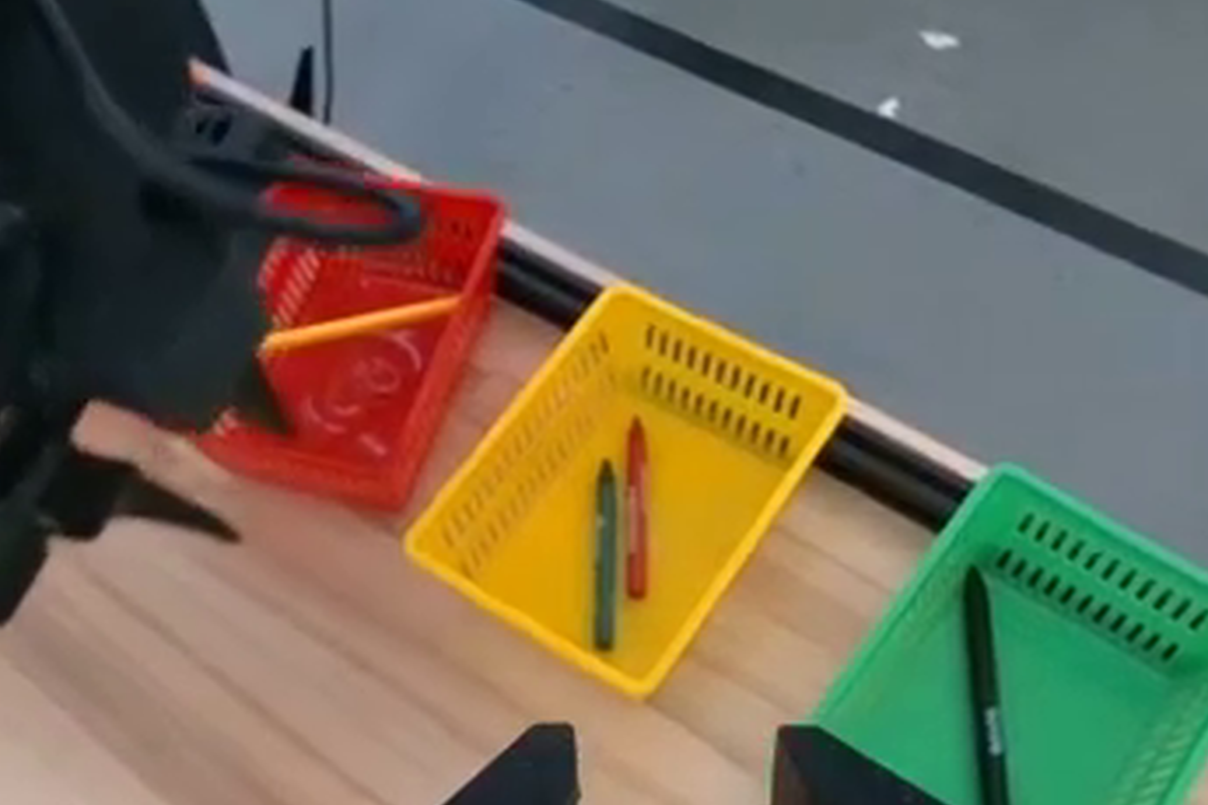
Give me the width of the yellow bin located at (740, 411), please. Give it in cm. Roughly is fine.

12 centimeters

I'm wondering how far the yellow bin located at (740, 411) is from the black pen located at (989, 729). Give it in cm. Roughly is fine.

17 centimeters

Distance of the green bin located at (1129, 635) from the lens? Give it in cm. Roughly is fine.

44 centimeters

